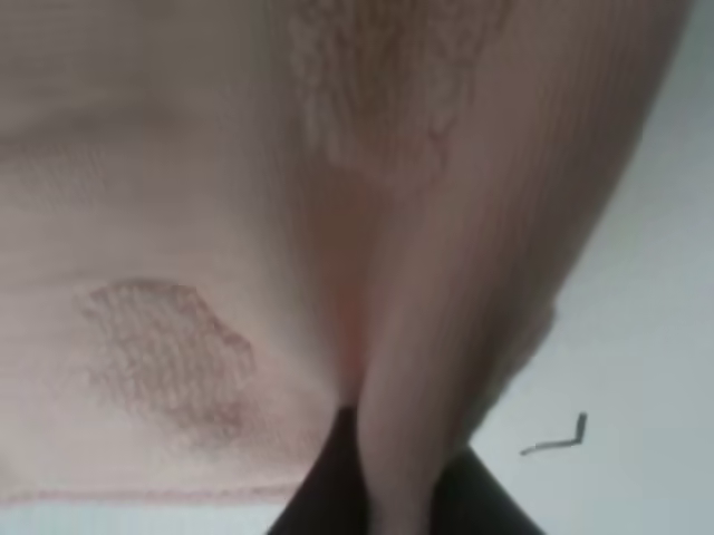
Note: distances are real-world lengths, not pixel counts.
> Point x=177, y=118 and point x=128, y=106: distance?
0.3 in.
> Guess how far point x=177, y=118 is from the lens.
3.9 in.
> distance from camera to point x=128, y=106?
3.9 in.
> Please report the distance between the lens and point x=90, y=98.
3.8 in.
